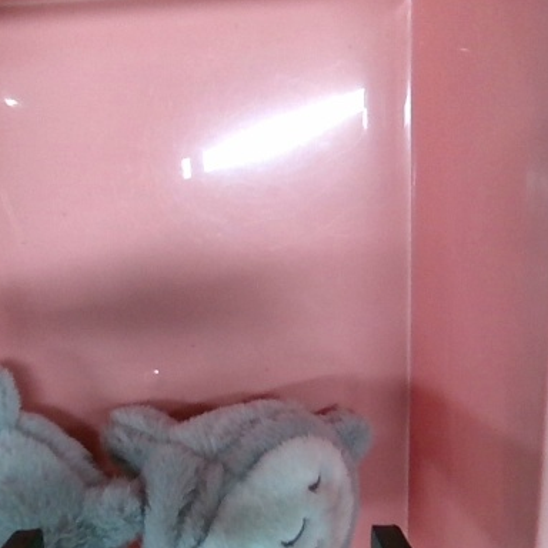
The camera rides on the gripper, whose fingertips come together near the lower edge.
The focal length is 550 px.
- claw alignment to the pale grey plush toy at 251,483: 14 mm to the right; 6 mm up
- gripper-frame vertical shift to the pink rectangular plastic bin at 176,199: 107 mm up
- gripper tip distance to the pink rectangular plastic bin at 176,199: 129 mm
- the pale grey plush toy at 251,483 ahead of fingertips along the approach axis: 27 mm
